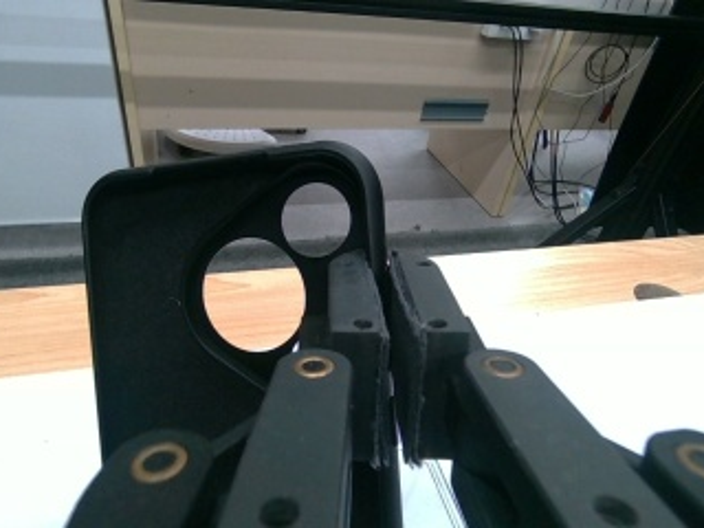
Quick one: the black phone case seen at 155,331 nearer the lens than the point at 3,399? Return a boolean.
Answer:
True
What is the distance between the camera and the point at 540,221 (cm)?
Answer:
I'd say 175.4 cm.
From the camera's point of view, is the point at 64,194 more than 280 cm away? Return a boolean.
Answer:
False
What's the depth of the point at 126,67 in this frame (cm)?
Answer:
Looks like 109.6 cm.
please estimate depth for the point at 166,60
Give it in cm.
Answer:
Estimated at 111.9 cm.
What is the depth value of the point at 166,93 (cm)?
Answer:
The point at 166,93 sits about 117.1 cm away.
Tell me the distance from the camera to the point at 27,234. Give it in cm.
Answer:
I'd say 125.6 cm.
